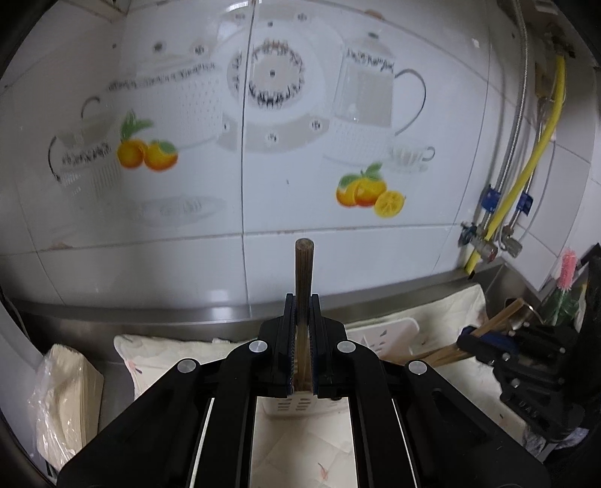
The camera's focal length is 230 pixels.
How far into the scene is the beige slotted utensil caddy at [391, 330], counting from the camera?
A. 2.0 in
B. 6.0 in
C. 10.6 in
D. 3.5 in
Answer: C
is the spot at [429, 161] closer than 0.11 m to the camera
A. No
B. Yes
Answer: A
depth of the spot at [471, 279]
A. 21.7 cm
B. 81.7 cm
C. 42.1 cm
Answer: C
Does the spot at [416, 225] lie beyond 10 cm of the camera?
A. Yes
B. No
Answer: A
